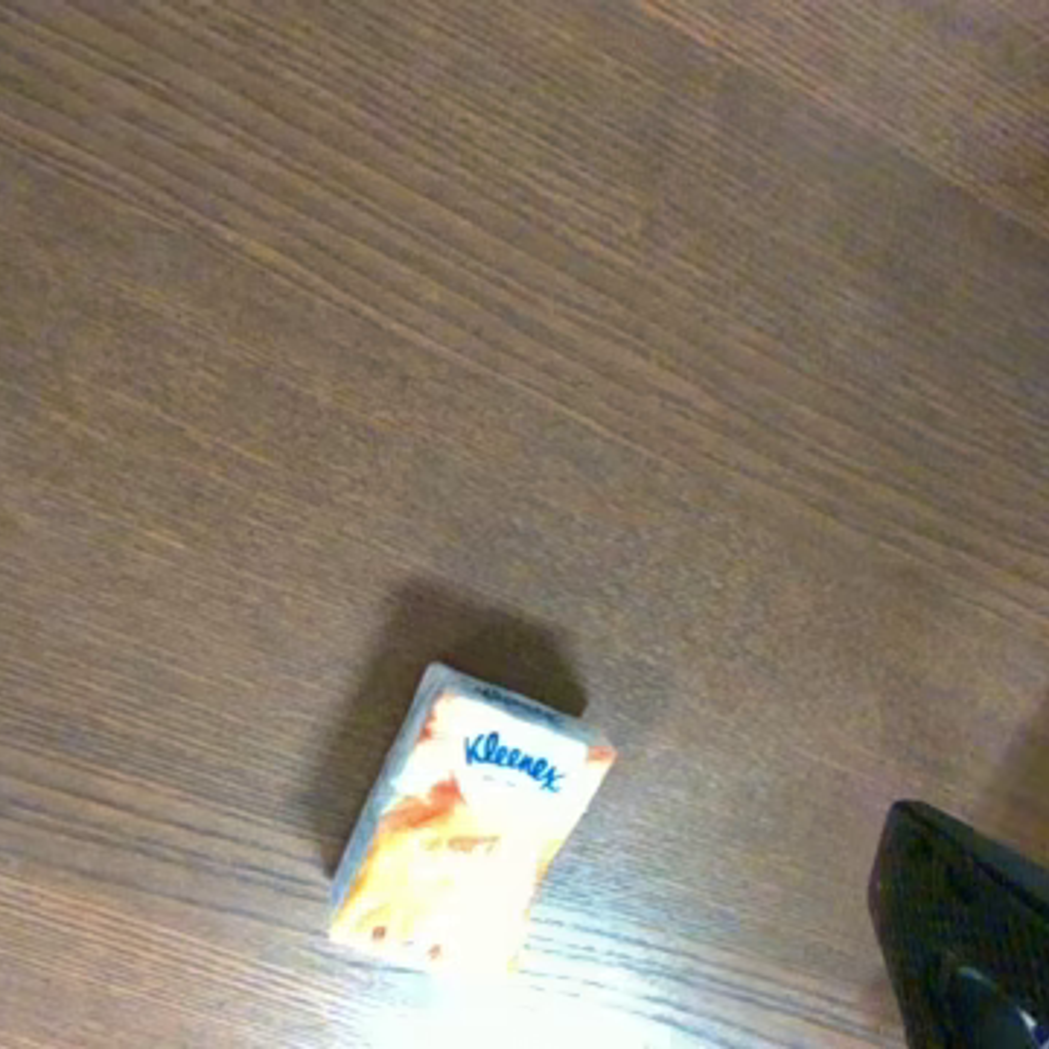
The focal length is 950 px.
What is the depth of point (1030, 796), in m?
0.300
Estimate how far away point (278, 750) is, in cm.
26.2
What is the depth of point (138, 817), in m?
0.259
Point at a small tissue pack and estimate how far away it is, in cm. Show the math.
Pixel: (473, 817)
Endpoints: (406, 962), (526, 699)
Span in pixels = √((526 - 406)² + (962 - 699)²) = 289 px
True span ≈ 7.5 cm
Depth = focal length × true span / span in pixels = 950 × 7.5 / 289 = 24.7 cm
